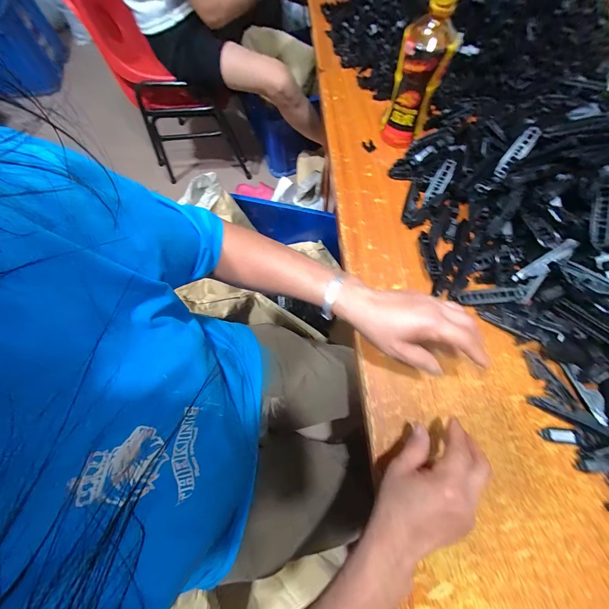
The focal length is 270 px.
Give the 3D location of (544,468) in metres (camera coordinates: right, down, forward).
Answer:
(0.289, 0.197, 0.331)

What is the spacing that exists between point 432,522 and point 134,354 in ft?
0.963

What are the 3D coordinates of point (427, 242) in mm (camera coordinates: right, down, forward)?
(191, -97, 428)

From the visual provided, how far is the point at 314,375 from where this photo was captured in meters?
0.476

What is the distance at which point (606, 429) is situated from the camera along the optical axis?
319 mm

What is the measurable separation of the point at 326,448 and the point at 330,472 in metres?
0.045

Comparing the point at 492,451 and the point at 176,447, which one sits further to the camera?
the point at 492,451

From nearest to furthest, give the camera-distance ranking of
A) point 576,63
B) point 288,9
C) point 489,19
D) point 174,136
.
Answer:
point 489,19, point 576,63, point 174,136, point 288,9

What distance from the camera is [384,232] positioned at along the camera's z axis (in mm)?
446

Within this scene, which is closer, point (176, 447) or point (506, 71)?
point (176, 447)

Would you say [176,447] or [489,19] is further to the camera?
[489,19]

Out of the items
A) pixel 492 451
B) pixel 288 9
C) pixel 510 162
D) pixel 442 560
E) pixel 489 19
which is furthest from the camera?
pixel 288 9

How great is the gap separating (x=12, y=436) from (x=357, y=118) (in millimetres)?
644

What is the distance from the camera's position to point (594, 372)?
330 mm

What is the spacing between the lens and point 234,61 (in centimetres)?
75.5

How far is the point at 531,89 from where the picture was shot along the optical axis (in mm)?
503

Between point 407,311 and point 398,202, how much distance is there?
0.256 m

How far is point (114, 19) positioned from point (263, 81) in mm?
539

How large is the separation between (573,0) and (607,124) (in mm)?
269

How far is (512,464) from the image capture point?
1.092 ft

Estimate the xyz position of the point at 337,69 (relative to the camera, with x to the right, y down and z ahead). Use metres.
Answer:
(0.069, -0.492, 0.573)

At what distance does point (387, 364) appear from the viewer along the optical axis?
37.4 centimetres

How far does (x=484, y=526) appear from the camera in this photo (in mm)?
310
